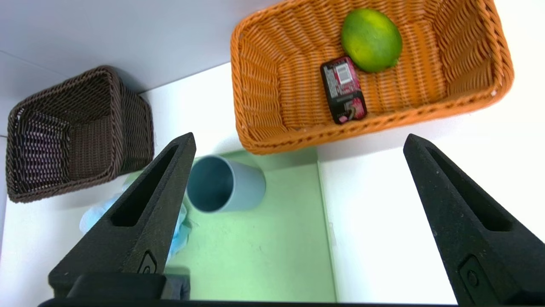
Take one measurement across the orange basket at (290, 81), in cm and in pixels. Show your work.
Real span ≈ 29.7 cm
Edges: (233, 87), (502, 29)
Span in pixels = √((502 - 233)² + (87 - 29)²) = 275 px
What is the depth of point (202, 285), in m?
0.436
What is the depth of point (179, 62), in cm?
47.6
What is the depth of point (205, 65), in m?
0.496
